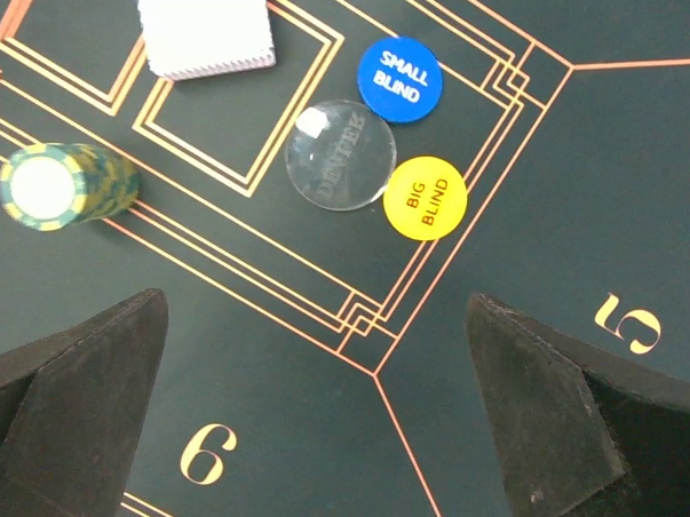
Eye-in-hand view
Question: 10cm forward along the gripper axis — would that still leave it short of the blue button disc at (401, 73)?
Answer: yes

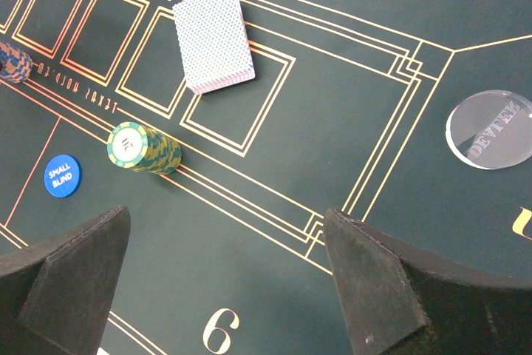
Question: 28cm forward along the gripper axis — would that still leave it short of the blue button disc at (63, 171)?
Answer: no

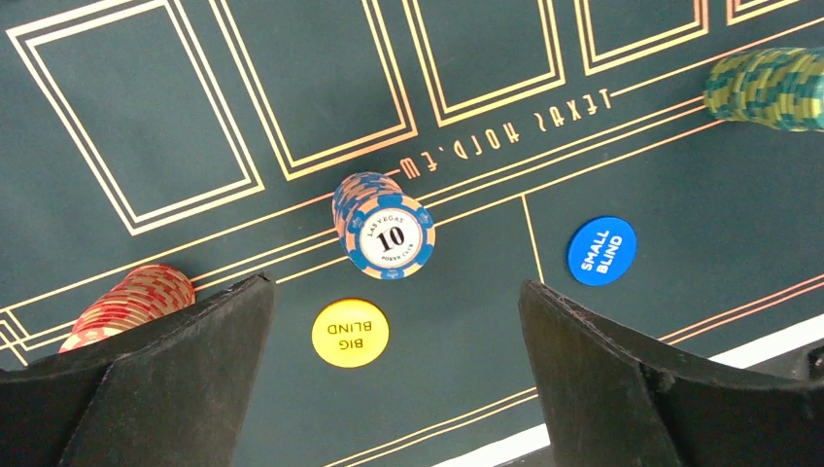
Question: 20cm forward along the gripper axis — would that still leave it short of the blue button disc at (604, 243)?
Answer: no

